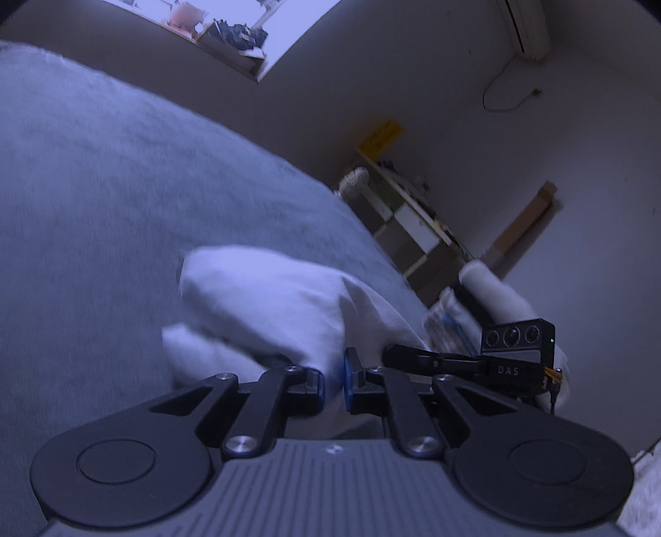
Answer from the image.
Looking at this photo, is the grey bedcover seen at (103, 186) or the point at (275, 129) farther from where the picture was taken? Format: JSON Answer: {"answer": "point at (275, 129)"}
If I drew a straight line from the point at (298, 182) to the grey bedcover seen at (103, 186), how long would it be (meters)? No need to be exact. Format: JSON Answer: {"answer_m": 0.62}
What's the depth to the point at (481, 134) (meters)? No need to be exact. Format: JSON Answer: {"answer_m": 1.72}
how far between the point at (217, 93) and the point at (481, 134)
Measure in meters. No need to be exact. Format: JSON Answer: {"answer_m": 1.63}
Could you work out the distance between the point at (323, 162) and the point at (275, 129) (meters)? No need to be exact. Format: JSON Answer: {"answer_m": 0.39}
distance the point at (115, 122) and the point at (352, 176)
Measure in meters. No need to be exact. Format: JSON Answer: {"answer_m": 0.91}
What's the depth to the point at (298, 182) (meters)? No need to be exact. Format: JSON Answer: {"answer_m": 0.83}
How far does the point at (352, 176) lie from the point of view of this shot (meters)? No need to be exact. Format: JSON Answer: {"answer_m": 1.15}
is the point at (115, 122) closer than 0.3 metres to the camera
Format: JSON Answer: {"answer": false}
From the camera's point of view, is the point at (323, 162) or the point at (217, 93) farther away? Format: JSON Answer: {"answer": "point at (323, 162)"}
